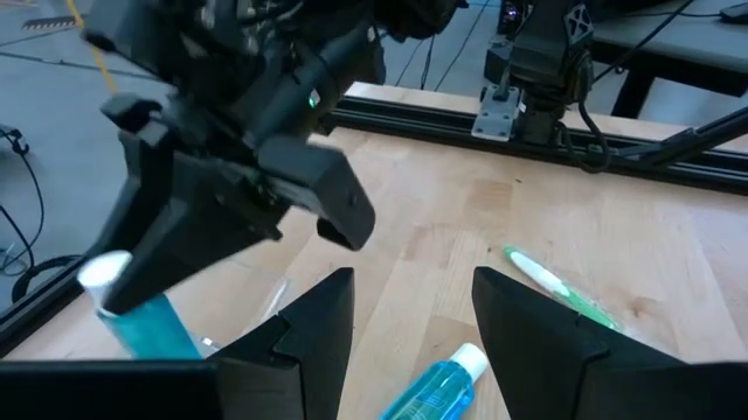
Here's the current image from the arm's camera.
| the teal bottle at (437, 398) gripper-relative location (m) | right 0.028, down 0.138, forward 0.090 |
